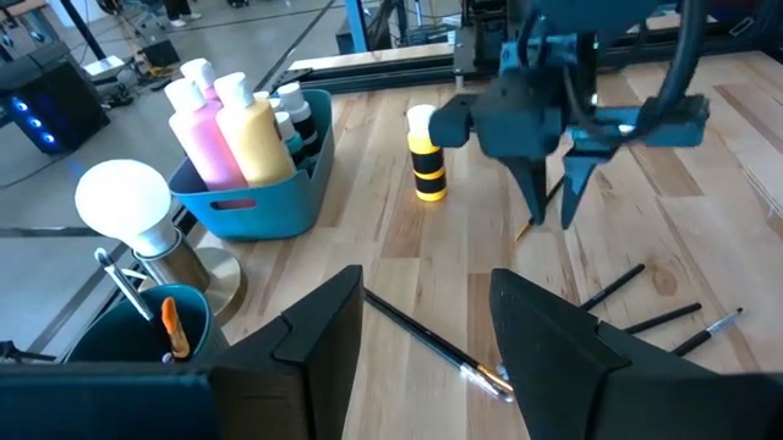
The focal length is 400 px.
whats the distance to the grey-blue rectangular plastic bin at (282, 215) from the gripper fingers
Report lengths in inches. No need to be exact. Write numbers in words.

twelve inches

